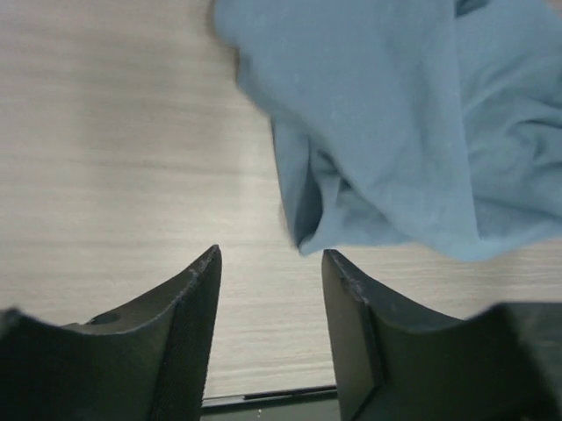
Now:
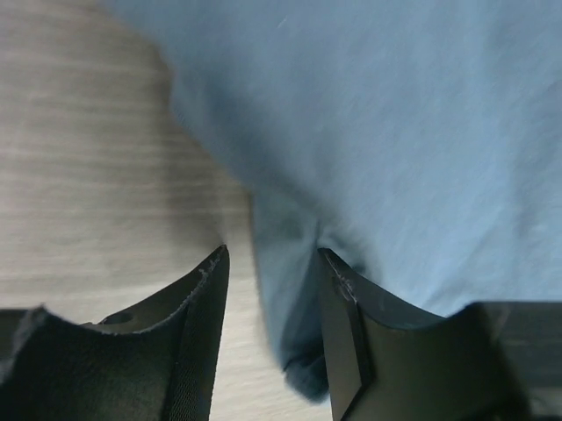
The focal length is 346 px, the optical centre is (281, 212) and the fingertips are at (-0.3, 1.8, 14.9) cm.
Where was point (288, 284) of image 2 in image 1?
[296, 182]
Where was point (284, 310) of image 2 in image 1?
[295, 201]
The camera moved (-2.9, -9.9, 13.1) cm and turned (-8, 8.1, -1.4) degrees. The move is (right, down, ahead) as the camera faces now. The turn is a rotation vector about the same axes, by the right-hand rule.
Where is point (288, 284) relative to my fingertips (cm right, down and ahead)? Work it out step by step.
In image 1: (296, 182)
Lens distortion: small
Without the rotation = (296, 182) rotated by (8, -8.1, 1.4) degrees = (248, 132)
Parallax in y = 132 − 284 = -152 px
Pixels from centre = 132 − 212 = -80 px
Depth = (focal length × move down − pixels from centre × move ahead) ÷ parallax = (346 × (-9.9) − (-80) × 13.1) ÷ (-152) = (-3425.4 − (-1048)) ÷ (-152) = -2377.4 ÷ (-152) = 15.6 cm
Right of the camera = (x − centre x) × depth ÷ focal length = (288 − 281) × 15.6 ÷ 346 = 0.3 cm
Down from the camera = (y − centre y) × depth ÷ focal length = (284 − 212) × 15.6 ÷ 346 = 3.2 cm
Offset = (right, down, depth) − fingertips = (0.3, 3.2, 15.6) − (-0.3, 1.8, 14.9) = (0.6, 1.4, 0.7) cm
Between the fingers? maybe
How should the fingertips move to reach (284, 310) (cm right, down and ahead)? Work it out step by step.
In image 1: (295, 201)
Lens distortion: small
Without the rotation = (295, 201) rotated by (8, -8.1, 1.4) degrees = (247, 152)
Parallax in y = 152 − 310 = -158 px
Pixels from centre = 152 − 212 = -60 px
Depth = (focal length × move down − pixels from centre × move ahead) ÷ parallax = (346 × (-9.9) − (-60) × 13.1) ÷ (-158) = (-3425.4 − (-786)) ÷ (-158) = -2639.4 ÷ (-158) = 16.7 cm
Right of the camera = (x − centre x) × depth ÷ focal length = (284 − 281) × 16.7 ÷ 346 = 0.1 cm
Down from the camera = (y − centre y) × depth ÷ focal length = (310 − 212) × 16.7 ÷ 346 = 4.7 cm
Offset = (right, down, depth) − fingertips = (0.1, 4.7, 16.7) − (-0.3, 1.8, 14.9) = (0.4, 2.9, 1.8) cm
Between the fingers? no
